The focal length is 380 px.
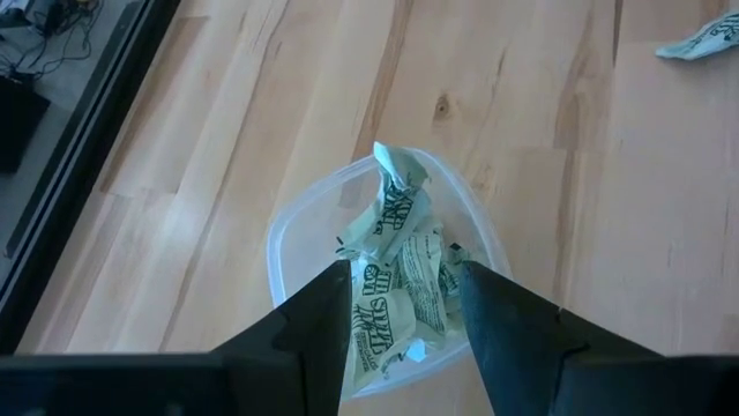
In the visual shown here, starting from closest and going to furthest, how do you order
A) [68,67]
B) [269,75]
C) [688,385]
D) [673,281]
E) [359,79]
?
[688,385], [673,281], [359,79], [269,75], [68,67]

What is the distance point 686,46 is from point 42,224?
42.8cm

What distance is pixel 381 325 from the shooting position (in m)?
0.148

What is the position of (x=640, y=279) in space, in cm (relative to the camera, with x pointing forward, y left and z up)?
(15.6, -11.2, -2.8)

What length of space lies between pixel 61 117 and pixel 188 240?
232.0 centimetres

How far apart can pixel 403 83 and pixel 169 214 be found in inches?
7.31

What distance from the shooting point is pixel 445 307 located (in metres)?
0.151

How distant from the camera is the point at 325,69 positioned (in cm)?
25.6

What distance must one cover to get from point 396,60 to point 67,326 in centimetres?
29.5

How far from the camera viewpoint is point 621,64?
187 mm

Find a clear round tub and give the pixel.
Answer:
(289, 231)

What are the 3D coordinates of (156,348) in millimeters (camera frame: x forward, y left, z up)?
(232, 135, -85)

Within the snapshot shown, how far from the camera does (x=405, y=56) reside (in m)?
0.236

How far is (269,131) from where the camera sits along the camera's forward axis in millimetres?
256

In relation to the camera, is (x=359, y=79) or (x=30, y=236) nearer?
(x=359, y=79)

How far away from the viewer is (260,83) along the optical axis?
27.4 cm

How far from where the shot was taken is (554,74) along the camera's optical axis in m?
0.198

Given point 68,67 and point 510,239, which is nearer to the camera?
point 510,239
